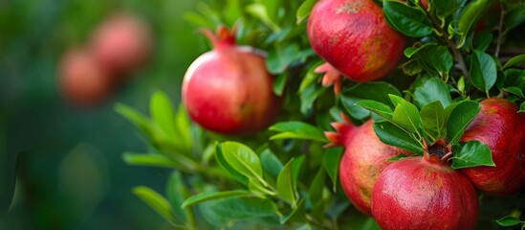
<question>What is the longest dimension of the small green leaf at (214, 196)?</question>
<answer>57 millimeters</answer>
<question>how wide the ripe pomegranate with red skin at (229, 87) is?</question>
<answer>77 millimeters</answer>
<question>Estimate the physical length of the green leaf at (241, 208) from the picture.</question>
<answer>63 millimeters</answer>
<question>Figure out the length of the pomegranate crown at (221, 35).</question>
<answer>30 millimeters</answer>
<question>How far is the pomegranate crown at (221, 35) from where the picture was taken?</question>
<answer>1125 millimeters</answer>
